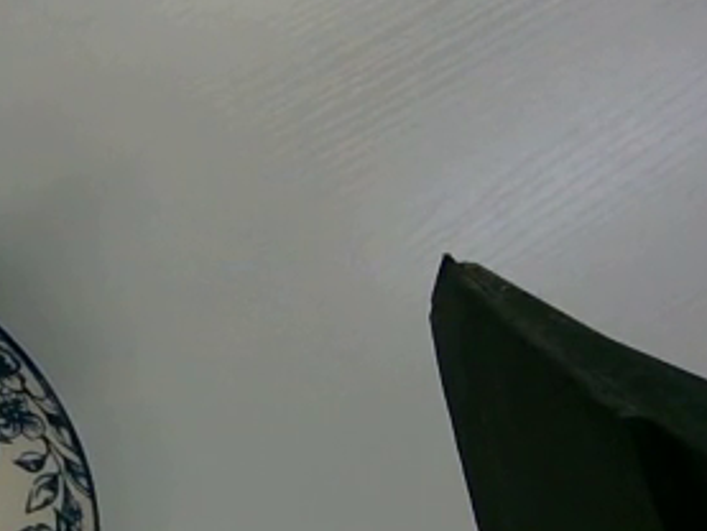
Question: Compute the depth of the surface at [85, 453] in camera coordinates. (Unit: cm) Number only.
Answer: 33.0

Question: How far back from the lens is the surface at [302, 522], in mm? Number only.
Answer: 364

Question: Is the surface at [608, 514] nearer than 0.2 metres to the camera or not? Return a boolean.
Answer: True

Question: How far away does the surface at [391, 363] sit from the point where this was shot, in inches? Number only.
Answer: 14.1

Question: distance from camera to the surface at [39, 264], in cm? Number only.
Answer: 30.8

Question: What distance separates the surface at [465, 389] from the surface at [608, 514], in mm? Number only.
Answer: 44

